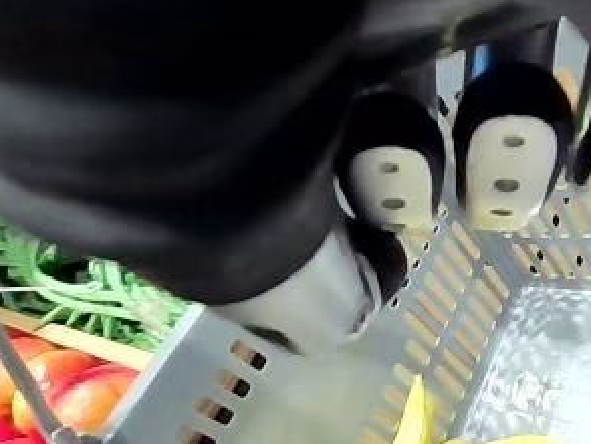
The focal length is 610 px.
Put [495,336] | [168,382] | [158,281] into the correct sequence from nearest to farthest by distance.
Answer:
[158,281]
[168,382]
[495,336]

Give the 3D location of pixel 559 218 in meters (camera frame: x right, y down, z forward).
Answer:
(0.157, -0.002, 0.344)

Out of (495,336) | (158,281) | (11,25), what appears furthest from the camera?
(495,336)

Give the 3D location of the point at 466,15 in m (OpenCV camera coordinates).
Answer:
(0.017, -0.021, 0.061)

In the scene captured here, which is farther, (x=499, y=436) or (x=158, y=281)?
(x=499, y=436)

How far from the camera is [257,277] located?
84 millimetres

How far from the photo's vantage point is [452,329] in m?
0.360

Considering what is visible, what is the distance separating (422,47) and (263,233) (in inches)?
1.14

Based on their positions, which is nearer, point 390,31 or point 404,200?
point 390,31

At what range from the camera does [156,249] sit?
0.074m

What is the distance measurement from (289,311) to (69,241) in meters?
0.034

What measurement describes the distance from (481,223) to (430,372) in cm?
25.6

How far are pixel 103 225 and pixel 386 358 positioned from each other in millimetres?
279

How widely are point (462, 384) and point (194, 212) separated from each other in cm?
32.8

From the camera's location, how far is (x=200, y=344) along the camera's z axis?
0.270 meters

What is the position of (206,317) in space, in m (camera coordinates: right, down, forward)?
(-0.037, 0.042, 0.271)

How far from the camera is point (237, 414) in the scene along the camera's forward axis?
0.281 meters

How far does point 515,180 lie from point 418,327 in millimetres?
255

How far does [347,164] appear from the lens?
0.334 feet

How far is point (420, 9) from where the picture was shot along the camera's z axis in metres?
0.060

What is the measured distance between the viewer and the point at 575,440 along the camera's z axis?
1.015 ft

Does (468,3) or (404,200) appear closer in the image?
(468,3)

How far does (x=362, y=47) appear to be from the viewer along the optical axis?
0.065 meters
